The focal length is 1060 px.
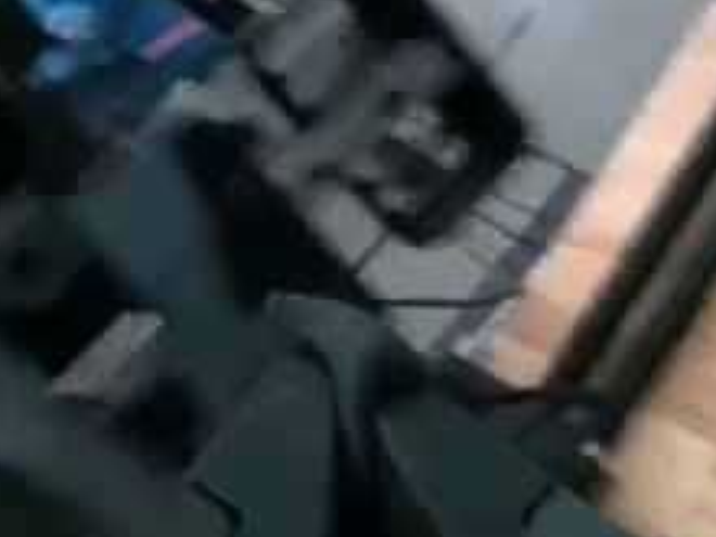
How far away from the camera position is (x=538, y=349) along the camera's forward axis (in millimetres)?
783

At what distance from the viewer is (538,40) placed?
2998 mm

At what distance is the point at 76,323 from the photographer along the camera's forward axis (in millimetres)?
189

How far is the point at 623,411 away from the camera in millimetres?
689

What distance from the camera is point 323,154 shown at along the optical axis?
0.699 feet

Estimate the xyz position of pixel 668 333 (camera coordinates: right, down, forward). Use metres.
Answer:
(0.192, 0.040, 0.692)

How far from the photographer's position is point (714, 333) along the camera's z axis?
26.38 inches

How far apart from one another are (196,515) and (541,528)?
0.022 meters

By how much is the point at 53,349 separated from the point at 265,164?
0.177ft

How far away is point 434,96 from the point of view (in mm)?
215

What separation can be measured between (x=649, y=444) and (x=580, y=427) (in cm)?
4.2

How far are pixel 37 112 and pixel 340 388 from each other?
0.453 ft

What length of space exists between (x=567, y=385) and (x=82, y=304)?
1.861ft

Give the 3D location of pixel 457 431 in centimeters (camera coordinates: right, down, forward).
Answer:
(0.8, 1.3, 8.6)

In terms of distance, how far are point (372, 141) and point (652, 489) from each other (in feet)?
1.580

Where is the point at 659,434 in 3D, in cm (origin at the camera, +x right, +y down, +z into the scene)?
(17.7, 9.8, 66.1)

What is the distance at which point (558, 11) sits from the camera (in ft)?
9.806

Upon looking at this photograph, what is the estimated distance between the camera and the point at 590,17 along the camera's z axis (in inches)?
111.90
